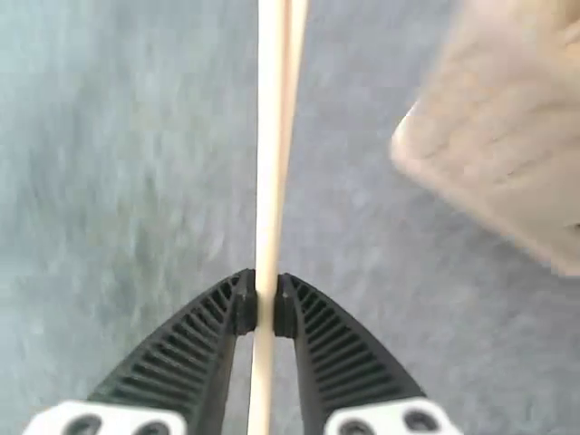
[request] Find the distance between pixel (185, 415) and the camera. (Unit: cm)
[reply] Pixel (185, 415) sits 7.8 cm from the camera.
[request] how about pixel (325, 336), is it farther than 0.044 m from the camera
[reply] Yes.
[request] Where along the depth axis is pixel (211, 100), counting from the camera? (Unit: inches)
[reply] Measured from the camera, pixel (211, 100) is 11.1 in away.
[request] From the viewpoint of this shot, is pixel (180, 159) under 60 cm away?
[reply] Yes.
